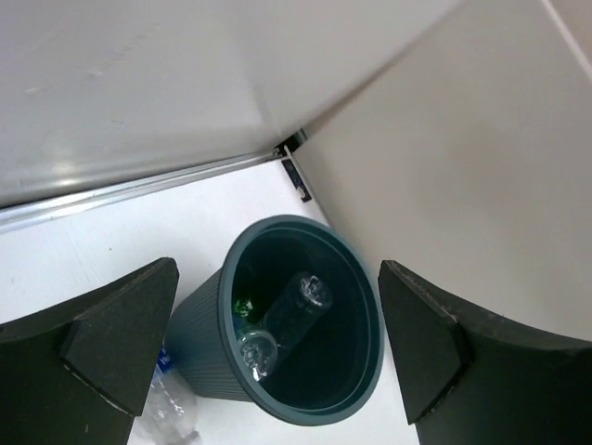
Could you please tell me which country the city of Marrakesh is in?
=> Marrakesh is in Morocco.
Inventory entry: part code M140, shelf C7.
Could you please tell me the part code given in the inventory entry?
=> M140
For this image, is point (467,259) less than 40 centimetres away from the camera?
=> No
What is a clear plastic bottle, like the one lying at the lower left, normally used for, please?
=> It is normally used for holding drinks such as water.
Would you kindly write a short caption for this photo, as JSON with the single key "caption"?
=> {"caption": "A dark round container holding clear plastic items, seen between two black gripper fingers"}
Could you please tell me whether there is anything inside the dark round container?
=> Yes, there is.
